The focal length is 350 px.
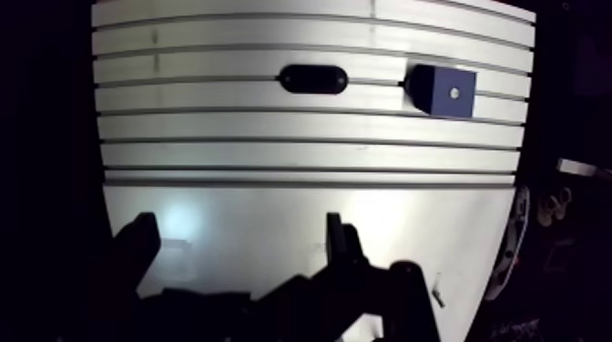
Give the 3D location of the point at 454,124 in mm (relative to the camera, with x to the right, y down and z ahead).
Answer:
(270, -100, 570)

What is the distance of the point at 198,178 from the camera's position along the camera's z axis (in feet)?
1.900

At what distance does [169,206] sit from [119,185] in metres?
0.104

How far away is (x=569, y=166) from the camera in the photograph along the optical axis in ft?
5.521

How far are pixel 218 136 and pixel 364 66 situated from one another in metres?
0.262

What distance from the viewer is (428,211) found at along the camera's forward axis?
0.617 metres

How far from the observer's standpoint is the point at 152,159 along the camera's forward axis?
56.2cm

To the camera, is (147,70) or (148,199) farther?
(148,199)

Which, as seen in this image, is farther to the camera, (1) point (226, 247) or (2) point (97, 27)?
(1) point (226, 247)

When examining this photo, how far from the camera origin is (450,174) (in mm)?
607

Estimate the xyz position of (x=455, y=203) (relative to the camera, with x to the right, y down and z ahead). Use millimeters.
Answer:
(290, 43, 615)

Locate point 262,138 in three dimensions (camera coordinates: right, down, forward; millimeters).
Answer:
(-64, -68, 565)

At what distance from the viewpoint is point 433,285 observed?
2.237 ft

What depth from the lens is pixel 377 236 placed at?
62.6cm

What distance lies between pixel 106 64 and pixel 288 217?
16.38 inches

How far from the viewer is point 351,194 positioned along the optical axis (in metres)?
0.590

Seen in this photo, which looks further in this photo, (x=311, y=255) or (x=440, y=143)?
(x=311, y=255)

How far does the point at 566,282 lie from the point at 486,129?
2.429 metres

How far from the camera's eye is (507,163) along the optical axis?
0.603 meters

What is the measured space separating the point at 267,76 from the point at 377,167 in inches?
9.46

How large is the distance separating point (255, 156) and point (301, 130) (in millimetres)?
88
